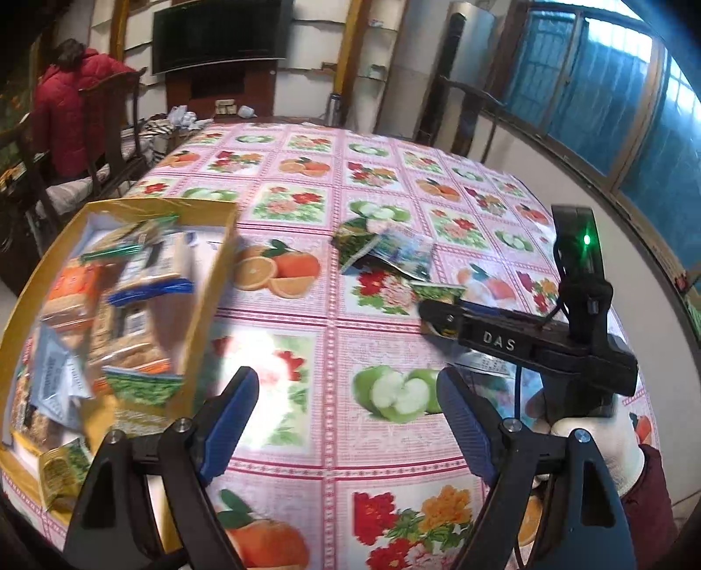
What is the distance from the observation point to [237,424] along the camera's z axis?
86 millimetres

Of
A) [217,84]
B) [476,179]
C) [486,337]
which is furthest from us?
[217,84]

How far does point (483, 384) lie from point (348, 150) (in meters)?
0.482

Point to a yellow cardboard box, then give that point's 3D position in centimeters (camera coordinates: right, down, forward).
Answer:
[210,282], at (-10.4, -1.1, 18.8)

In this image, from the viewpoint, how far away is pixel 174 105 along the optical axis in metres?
1.619

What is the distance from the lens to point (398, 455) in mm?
165

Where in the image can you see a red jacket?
(70,114)

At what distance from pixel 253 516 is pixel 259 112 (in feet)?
8.446

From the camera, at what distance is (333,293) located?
0.822 ft

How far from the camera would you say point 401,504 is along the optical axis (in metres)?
0.141

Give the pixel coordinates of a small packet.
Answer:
(61, 473)

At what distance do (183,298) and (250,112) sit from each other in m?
2.358

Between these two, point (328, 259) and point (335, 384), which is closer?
point (335, 384)

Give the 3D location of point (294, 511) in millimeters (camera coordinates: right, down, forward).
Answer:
(-34, 136, 130)

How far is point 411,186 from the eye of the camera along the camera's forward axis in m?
0.432

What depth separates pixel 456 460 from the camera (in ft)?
0.542

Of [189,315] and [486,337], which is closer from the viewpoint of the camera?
[486,337]

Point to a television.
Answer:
(218, 34)

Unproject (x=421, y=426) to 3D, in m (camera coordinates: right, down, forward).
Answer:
(0.056, 0.097, 0.182)

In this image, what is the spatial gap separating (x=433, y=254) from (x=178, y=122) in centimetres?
240.3

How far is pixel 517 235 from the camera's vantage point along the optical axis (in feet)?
1.329
